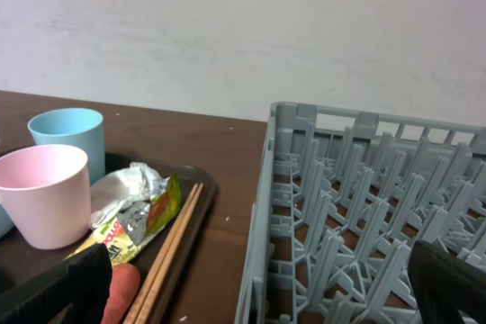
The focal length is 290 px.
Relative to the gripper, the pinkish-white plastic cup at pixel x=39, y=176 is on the left.
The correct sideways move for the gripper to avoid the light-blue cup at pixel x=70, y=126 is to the right.
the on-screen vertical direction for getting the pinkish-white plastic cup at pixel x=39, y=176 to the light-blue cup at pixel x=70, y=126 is up
